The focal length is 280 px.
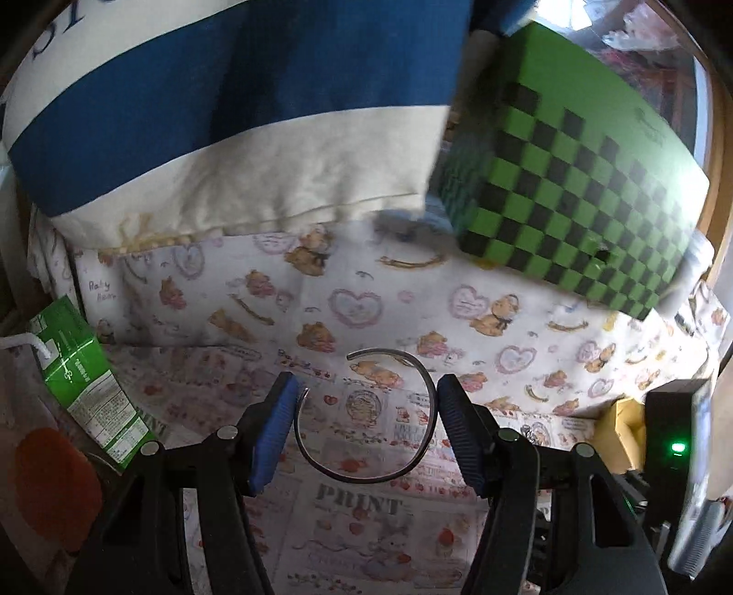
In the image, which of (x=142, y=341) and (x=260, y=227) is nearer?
(x=260, y=227)

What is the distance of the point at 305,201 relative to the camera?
0.103 m

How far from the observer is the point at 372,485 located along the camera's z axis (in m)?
0.155

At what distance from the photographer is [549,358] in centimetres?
19.4

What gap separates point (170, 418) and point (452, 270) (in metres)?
0.225

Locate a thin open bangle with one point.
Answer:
[367,476]

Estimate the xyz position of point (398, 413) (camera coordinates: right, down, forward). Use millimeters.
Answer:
(27, 85, 210)

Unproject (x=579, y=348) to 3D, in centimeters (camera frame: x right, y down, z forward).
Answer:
(18.0, 3.6, 18.3)

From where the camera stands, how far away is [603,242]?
11.4cm

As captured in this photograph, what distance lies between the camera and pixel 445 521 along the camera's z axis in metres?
0.139

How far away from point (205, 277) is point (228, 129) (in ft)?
0.429

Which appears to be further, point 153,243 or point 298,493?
point 298,493

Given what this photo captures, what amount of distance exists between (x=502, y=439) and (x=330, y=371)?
0.575 feet

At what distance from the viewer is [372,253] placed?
6.53 inches

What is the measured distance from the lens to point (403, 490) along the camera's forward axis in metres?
0.155

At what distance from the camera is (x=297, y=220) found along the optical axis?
10.9cm

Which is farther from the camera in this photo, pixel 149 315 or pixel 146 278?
pixel 149 315
